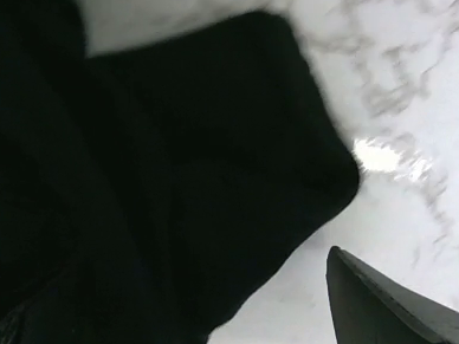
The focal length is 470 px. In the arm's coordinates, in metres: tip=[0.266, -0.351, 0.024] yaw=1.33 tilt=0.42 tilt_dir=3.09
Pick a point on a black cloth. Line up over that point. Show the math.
Black cloth: pixel (5, 163)
Spot straight below the gripper: (211, 257)
Offset right in the image ~ -0.055 m
Offset up in the image ~ 0.037 m
Image right, in the arm's axes = (cos(yaw), sin(yaw)) = (cos(1.33), sin(1.33)) = (0.238, 0.971)
Image up, in the arm's axes = (-sin(yaw), cos(yaw)) = (-0.971, 0.238)
Move = offset right * image right + offset up * image up = -0.055 * (0.238, 0.971) + 0.037 * (-0.971, 0.238) = (-0.049, -0.045) m
New position = tip + move = (0.266, -0.351) + (-0.049, -0.045) = (0.217, -0.396) m
Length of the move = sqrt((-0.049)**2 + (-0.045)**2) = 0.067 m
Lined up before the move (within 0.02 m)? 0.067 >= 0.02, so no
